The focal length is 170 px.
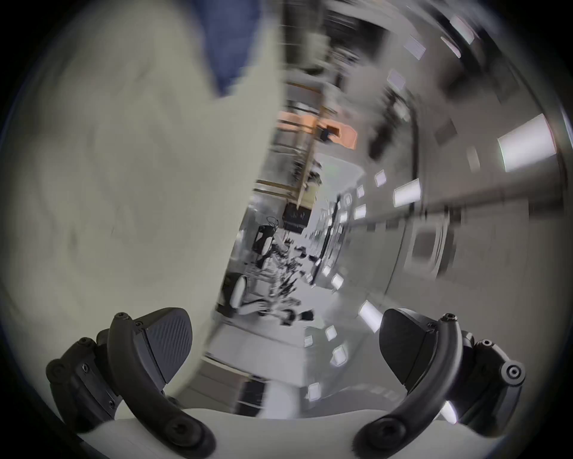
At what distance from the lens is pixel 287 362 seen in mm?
2465

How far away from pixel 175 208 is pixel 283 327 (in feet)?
12.709

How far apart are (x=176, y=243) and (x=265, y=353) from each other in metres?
3.011

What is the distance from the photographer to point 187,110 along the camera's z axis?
255mm

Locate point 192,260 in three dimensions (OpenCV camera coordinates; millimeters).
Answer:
(-349, 115, 561)

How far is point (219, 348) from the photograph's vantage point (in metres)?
2.181

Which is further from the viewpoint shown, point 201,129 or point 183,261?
point 183,261

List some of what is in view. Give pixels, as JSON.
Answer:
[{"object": "blue cloth", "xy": [232, 46]}]

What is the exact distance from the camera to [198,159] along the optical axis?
37.6 centimetres

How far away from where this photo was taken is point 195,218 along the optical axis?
1.589 feet

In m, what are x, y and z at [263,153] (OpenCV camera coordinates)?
(-0.122, -0.413, 0.851)

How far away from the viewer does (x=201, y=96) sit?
0.264 meters

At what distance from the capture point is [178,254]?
45.6 centimetres

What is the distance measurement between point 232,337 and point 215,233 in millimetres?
2779

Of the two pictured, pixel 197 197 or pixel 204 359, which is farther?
pixel 204 359

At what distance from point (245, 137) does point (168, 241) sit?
456 mm

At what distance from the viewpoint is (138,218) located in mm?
256

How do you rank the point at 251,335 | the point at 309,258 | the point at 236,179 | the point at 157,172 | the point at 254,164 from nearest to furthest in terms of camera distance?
the point at 157,172
the point at 236,179
the point at 254,164
the point at 251,335
the point at 309,258
